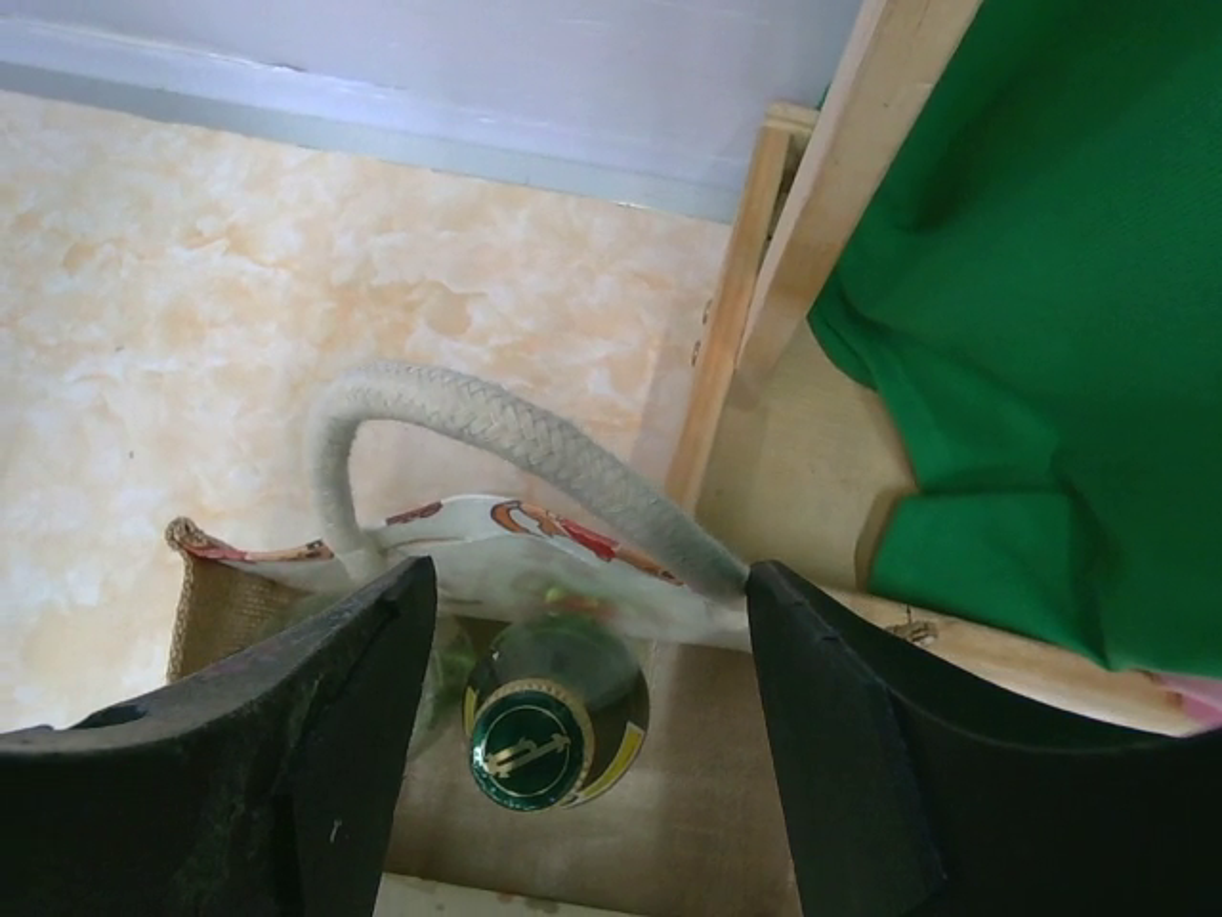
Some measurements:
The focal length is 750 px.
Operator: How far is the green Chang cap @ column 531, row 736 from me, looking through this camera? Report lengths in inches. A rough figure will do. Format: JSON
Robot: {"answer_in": 6}
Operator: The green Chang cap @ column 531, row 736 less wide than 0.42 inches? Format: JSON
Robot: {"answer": false}
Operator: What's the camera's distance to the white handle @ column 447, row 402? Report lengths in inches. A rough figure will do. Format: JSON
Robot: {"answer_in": 5}
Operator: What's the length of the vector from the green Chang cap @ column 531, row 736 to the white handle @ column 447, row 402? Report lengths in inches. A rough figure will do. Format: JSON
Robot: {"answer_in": 3}
